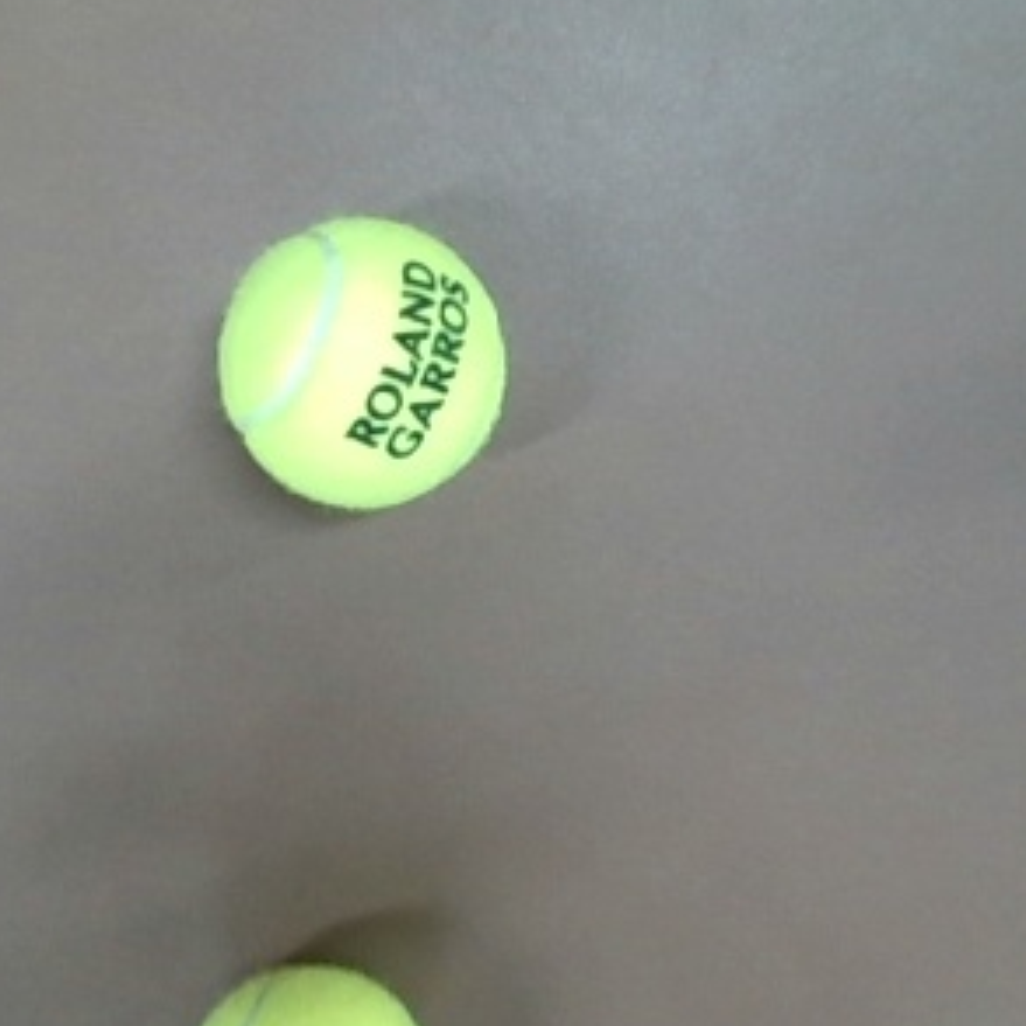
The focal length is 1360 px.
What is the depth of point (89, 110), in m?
0.337
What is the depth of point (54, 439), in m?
0.357
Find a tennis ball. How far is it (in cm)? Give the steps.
Position in the image: (365, 362)
Edge pixels: (360, 218), (360, 509)
Size in the image = 509 − 218 = 291 px
Real size ≈ 6.6 cm
Distance from the camera = focal length × real size ÷ size in the image = 1360 × 6.6 ÷ 291 = 30.8 cm
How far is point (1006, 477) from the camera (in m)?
0.355
